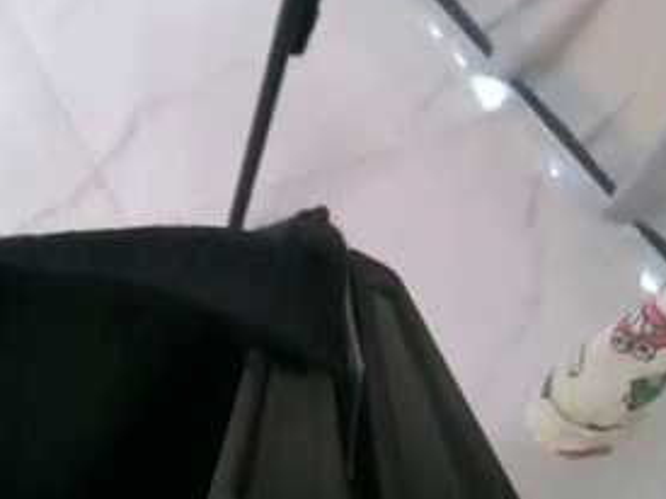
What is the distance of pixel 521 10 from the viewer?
1.64 m

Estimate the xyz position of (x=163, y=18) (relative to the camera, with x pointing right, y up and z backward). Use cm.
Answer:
(-34.6, 46.8, -159.6)

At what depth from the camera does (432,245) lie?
1440mm

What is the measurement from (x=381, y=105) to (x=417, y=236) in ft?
1.05

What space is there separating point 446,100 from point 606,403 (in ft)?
4.09

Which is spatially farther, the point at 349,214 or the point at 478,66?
the point at 478,66

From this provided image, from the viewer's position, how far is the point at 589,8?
5.163 feet

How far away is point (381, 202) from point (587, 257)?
0.40 meters

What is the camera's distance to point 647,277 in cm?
151.5

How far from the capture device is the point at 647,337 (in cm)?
44.8

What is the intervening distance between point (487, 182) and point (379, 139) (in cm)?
22.7

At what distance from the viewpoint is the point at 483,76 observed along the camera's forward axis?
173.0 cm

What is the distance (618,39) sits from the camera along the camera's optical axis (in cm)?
155.0

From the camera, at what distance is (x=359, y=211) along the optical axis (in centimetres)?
144.2

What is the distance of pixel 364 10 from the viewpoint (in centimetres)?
176.4

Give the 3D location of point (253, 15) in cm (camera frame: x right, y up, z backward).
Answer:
(-17.0, 48.9, -166.8)

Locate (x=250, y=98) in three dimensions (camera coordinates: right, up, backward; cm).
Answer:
(-16.1, 29.1, -153.0)

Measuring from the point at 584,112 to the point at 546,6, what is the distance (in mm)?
223

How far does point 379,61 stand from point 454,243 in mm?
461
